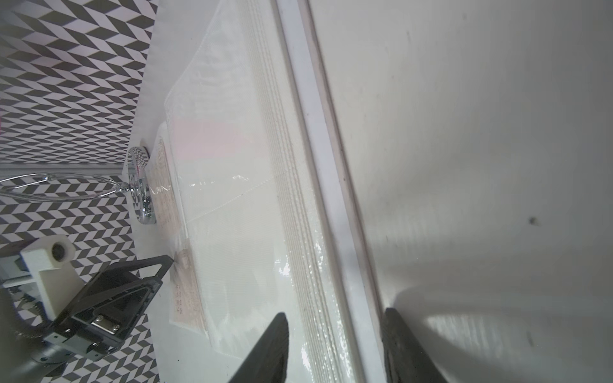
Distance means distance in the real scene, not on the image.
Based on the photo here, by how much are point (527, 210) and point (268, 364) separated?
88 mm

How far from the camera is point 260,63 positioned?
0.422ft

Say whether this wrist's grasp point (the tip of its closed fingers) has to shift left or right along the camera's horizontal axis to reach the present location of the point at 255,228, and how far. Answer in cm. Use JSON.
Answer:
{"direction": "left", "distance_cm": 4.5}

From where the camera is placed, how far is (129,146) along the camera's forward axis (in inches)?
25.58

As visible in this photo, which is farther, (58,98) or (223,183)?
(58,98)

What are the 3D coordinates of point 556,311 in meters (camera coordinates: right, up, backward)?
(0.067, -0.030, -0.059)

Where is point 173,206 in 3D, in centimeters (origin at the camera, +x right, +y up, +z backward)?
(-18.7, -1.3, -28.4)

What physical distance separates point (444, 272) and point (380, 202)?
0.105ft

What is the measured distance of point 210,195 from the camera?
0.628 feet

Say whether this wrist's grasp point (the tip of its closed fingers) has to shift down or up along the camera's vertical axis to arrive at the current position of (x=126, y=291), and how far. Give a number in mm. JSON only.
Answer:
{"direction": "down", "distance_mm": 62}

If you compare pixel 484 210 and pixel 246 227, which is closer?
pixel 484 210

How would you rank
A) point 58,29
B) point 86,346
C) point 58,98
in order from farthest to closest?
point 58,98, point 58,29, point 86,346

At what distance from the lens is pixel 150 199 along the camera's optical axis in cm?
40.2

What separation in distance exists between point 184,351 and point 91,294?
168 mm

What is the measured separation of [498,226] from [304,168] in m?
0.080

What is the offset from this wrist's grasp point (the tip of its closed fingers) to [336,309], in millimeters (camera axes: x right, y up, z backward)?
(6, -2, -14)

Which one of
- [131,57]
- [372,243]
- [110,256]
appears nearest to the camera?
[372,243]

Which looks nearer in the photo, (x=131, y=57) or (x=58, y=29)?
(x=58, y=29)

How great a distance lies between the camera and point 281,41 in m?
0.116

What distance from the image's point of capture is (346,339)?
0.347 ft

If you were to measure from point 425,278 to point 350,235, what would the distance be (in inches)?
1.32

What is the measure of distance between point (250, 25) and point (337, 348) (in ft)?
0.595

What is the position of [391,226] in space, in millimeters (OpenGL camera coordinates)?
(31, -11, -86)

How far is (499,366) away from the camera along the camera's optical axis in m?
0.069

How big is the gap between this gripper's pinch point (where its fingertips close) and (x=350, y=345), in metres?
0.024

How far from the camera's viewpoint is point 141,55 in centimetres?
36.1

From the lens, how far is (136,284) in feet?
0.908
